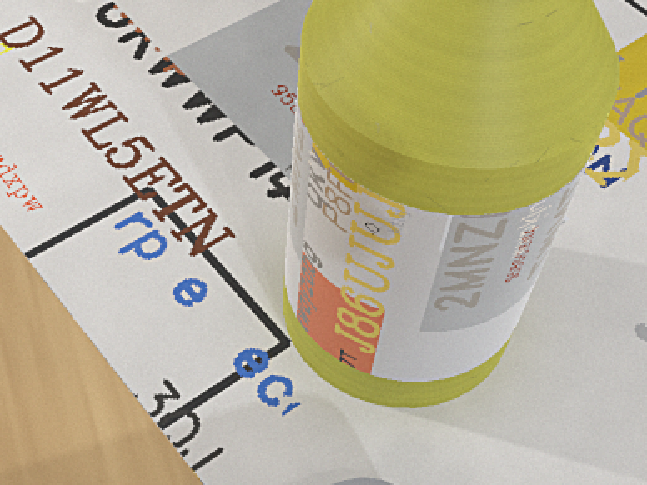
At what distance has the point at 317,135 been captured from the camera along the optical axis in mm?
207

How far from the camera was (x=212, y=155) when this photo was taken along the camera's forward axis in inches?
12.48

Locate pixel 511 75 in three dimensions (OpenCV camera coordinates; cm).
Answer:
(3.4, -3.0, 18.5)

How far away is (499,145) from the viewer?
18.9 centimetres

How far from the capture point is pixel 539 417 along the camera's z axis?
0.884ft

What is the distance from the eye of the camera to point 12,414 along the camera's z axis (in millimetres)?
260

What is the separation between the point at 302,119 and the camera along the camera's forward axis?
213 millimetres

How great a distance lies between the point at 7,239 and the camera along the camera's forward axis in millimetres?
293

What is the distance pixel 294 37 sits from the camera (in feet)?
1.155
